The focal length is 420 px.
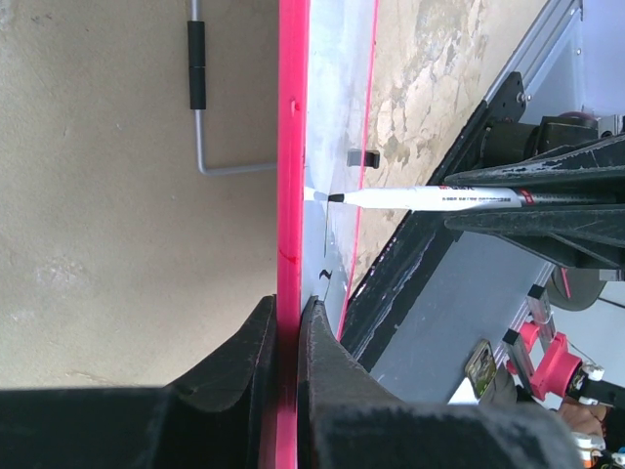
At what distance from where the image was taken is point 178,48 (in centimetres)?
25.8

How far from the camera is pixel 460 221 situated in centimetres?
17.3

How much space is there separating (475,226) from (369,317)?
1.101ft

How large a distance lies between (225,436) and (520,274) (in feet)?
2.84

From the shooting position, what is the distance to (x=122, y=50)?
238mm

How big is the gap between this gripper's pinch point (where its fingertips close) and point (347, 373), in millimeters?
67

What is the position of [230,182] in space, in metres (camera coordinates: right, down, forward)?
(-0.061, -0.039, 0.313)

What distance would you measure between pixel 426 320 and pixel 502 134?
0.880 ft

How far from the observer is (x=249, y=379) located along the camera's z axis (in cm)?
7.9

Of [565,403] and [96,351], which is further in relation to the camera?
[565,403]

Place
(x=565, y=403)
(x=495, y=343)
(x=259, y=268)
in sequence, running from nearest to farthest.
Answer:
(x=259, y=268), (x=495, y=343), (x=565, y=403)

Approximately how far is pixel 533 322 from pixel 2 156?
3.368 feet

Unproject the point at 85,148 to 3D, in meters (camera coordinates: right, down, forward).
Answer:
(-0.130, -0.050, 0.240)

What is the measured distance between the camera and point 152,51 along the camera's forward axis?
249mm

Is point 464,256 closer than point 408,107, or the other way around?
point 408,107

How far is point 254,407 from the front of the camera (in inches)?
2.64

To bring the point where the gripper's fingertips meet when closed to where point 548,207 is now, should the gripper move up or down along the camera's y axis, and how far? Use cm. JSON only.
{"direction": "up", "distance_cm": 3.6}

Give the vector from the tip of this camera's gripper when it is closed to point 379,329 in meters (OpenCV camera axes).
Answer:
(0.089, 0.091, 0.364)

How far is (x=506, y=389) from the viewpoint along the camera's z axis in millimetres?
961

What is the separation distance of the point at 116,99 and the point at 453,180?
0.19 meters

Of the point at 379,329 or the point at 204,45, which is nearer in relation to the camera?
the point at 204,45

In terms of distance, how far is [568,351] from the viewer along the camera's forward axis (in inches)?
41.80

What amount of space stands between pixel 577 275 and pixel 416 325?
1.11 m

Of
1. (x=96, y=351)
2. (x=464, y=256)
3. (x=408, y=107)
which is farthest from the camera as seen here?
(x=464, y=256)

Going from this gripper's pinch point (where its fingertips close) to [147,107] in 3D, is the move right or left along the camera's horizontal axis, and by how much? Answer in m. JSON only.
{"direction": "left", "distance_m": 0.093}

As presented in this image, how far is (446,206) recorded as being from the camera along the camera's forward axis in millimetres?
166

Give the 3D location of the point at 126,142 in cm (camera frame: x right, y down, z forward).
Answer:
(-11.3, -5.6, 25.5)
